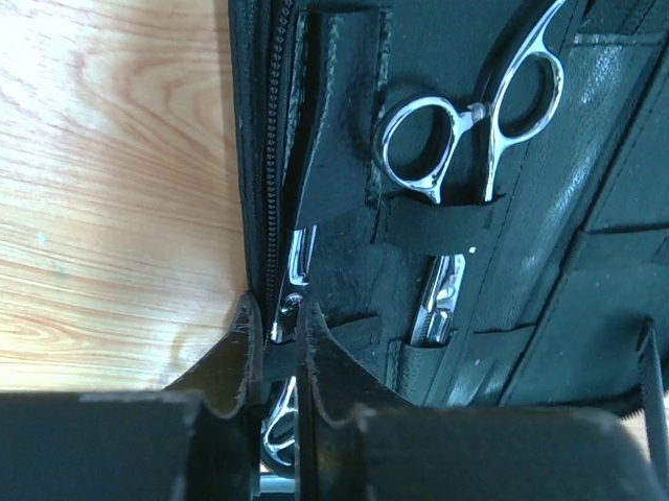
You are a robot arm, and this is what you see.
left/right distance from the fingertips to the black case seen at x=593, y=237
[A] 0.12 metres left
[B] 0.12 metres right
-> [B]
would 0.08 metres of forward travel leave the gripper short of the black case
[A] Yes
[B] No
-> [B]
